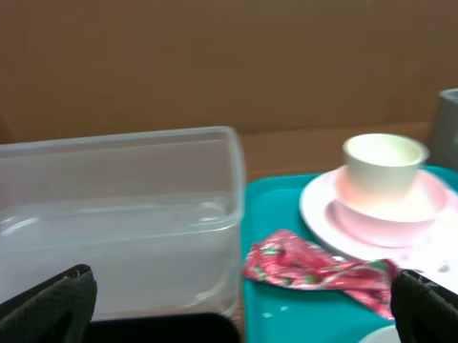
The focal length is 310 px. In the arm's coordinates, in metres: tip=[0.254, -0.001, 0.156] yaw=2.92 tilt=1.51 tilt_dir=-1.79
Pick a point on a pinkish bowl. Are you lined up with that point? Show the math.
Pinkish bowl: pixel (387, 206)
Where the gripper would land if it went straight down: below the image
Gap right in the image ≈ 0.140 m
Gap up in the image ≈ 0.190 m
Image right, in the arm's axes = (cos(yaw), sin(yaw)) = (cos(2.92), sin(2.92)) = (-0.976, 0.220)
Image up, in the arm's axes = (-sin(yaw), cos(yaw)) = (-0.220, -0.976)
Move = gap right * image right + gap up * image up = 0.140 * (-0.976, 0.220) + 0.190 * (-0.220, -0.976) = (-0.178, -0.155) m
Goal = tip + move = (0.254, -0.001) + (-0.178, -0.155) = (0.076, -0.156) m
Distance to move = sqrt((-0.178)^2 + (-0.155)^2) = 0.236 m
Lined up (within 0.02 m)? 0.236 >= 0.02, so no
